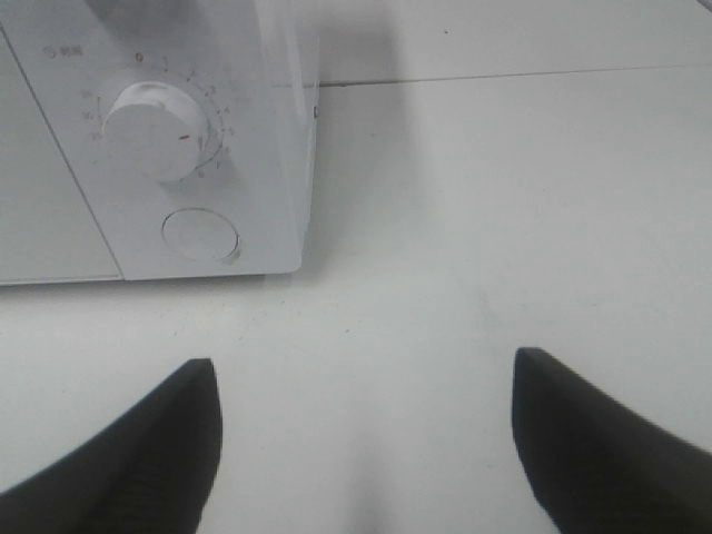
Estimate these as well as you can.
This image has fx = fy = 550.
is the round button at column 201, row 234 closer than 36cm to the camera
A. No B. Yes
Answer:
B. Yes
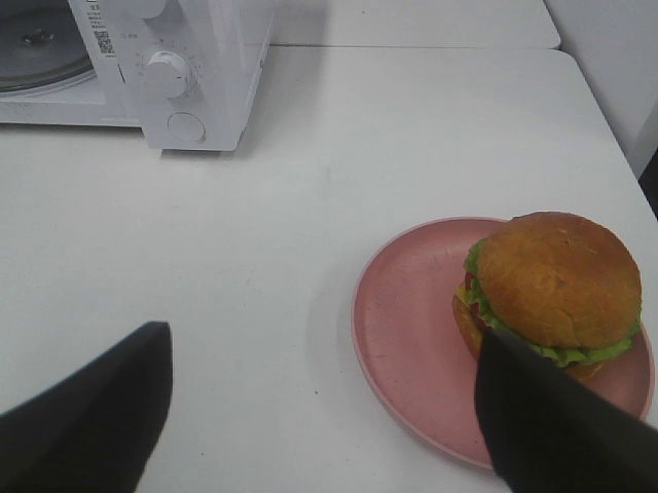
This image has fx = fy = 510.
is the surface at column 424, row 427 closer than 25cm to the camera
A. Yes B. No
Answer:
B. No
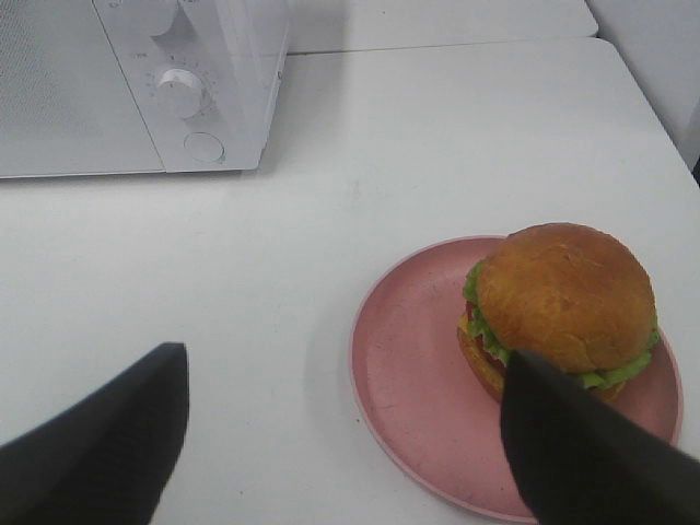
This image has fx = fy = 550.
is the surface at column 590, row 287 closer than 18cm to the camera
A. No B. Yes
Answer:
A. No
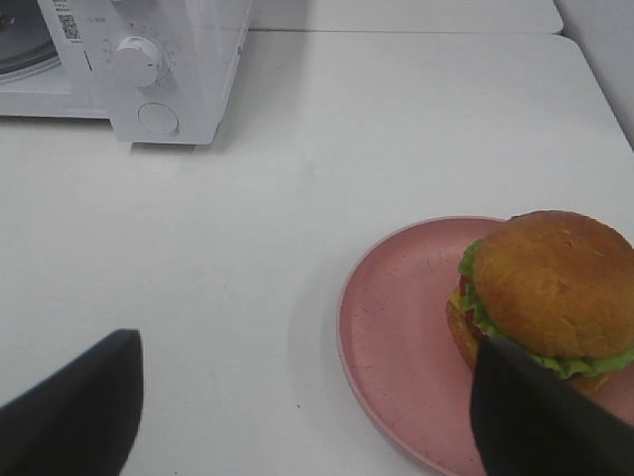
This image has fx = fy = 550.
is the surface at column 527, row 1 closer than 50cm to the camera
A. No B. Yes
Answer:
A. No
